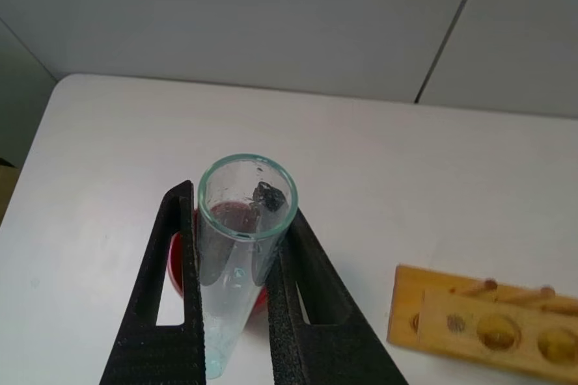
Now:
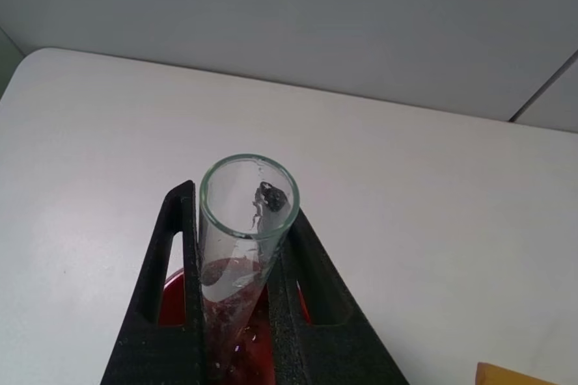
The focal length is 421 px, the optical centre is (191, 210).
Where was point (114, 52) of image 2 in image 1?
[128, 74]
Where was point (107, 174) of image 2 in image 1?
[130, 166]
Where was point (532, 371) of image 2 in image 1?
[433, 272]
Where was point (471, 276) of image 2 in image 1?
[392, 214]
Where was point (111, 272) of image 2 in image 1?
[140, 235]
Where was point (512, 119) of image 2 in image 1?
[418, 104]
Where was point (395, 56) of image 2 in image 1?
[328, 66]
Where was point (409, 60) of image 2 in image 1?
[338, 68]
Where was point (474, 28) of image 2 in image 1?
[372, 47]
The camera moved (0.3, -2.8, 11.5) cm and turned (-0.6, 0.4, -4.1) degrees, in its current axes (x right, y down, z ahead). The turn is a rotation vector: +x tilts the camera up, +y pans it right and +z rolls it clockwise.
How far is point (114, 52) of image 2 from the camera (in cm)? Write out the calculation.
Same point in image 1: (128, 74)
Lens distortion: small
With the camera's turn undone = (128, 74) rotated by (0.6, -0.4, 4.1) degrees = (135, 65)
Parallax in x = 135 - 114 = 21 px
Pixels from centre = 135 - 191 = -56 px
Depth = (focal length * move right - pixels from centre * move ahead) / parallax = (421 * 0.3 - (-56) * 11.5) / 21 = (126.3 - (-644)) / 21 = 770.3 / 21 = 36.7 cm
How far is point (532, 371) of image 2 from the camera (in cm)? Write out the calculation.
Same point in image 1: (433, 272)
Lens distortion: small
With the camera's turn undone = (433, 272) rotated by (0.6, -0.4, 4.1) degrees = (424, 284)
Parallax in x = 424 - 532 = -108 px
Pixels from centre = 424 - 191 = 233 px
Depth = (focal length * move right - pixels from centre * move ahead) / parallax = (421 * 0.3 - 233 * 11.5) / (-108) = (126.3 - 2679.5) / (-108) = -2553.2 / (-108) = 23.6 cm
